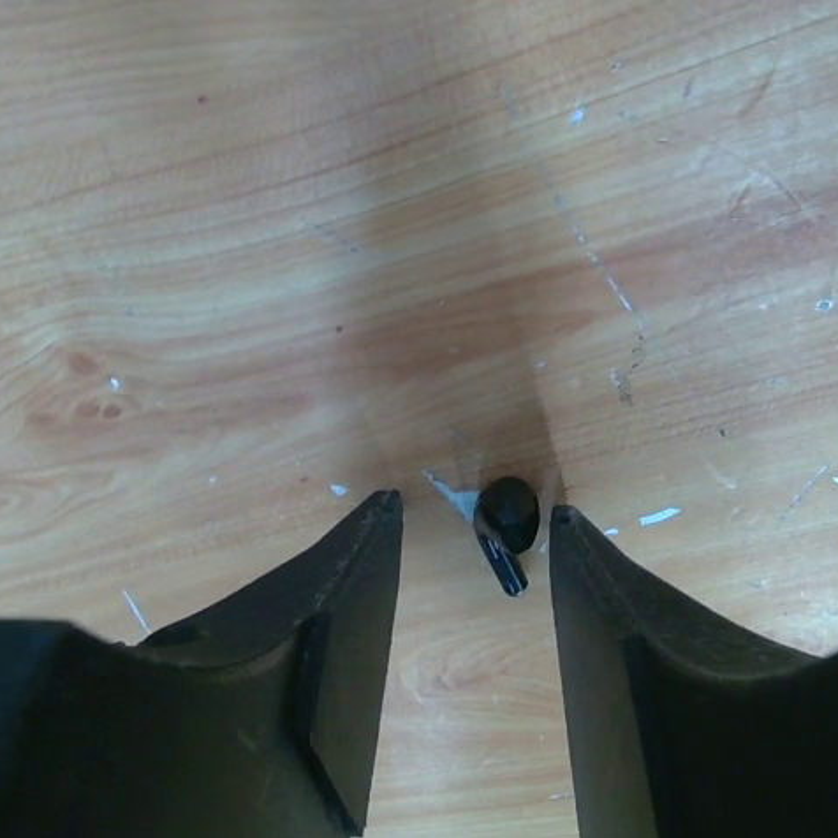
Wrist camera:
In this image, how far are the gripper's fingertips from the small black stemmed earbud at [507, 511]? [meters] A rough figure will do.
0.01 m
